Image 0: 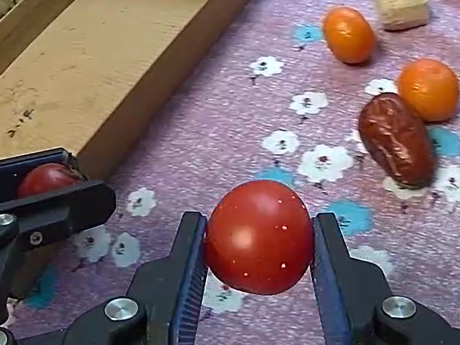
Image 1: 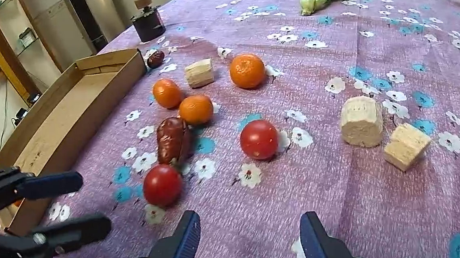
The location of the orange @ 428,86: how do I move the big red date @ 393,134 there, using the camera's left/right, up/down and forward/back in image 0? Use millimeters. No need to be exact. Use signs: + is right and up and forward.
23, 23, 12

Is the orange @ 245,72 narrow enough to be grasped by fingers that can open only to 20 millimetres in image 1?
No

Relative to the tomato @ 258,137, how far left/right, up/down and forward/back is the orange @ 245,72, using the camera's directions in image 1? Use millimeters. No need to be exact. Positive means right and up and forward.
-11, 69, 55

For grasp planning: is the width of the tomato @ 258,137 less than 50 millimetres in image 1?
Yes

